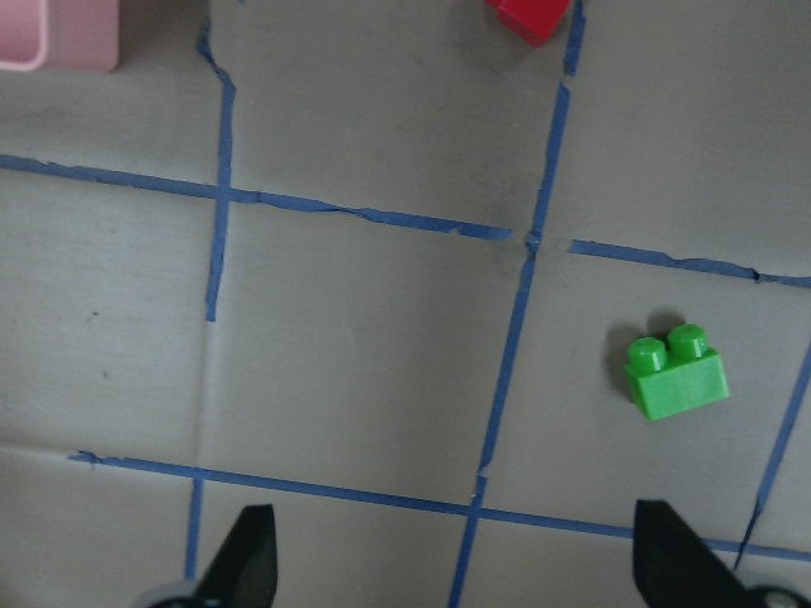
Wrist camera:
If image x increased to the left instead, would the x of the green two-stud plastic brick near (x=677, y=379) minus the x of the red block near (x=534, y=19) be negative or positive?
negative

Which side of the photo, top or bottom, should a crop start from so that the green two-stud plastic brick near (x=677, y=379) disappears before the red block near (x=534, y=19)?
bottom

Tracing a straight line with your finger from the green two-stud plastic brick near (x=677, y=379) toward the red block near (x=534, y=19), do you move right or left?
left

